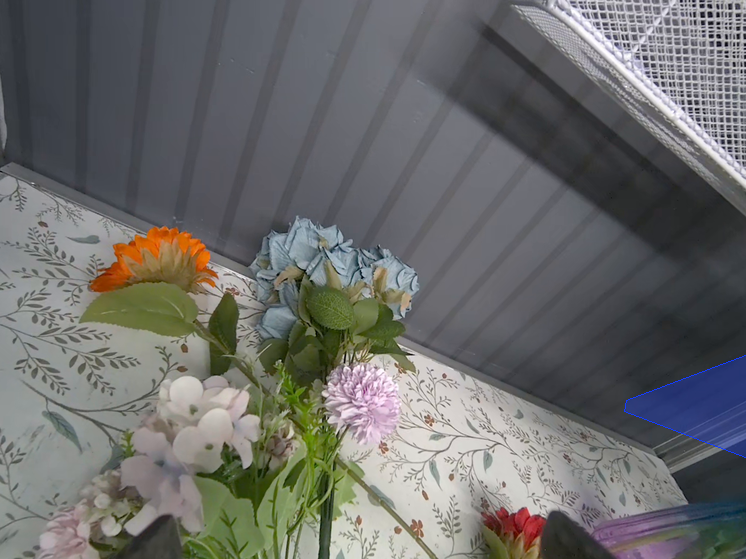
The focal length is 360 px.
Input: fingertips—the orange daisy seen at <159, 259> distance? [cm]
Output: 31.8 cm
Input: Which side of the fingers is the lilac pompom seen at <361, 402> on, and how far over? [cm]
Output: 0.5 cm to the right
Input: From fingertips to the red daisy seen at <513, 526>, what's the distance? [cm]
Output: 33.1 cm
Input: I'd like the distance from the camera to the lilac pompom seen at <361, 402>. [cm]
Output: 26.4 cm
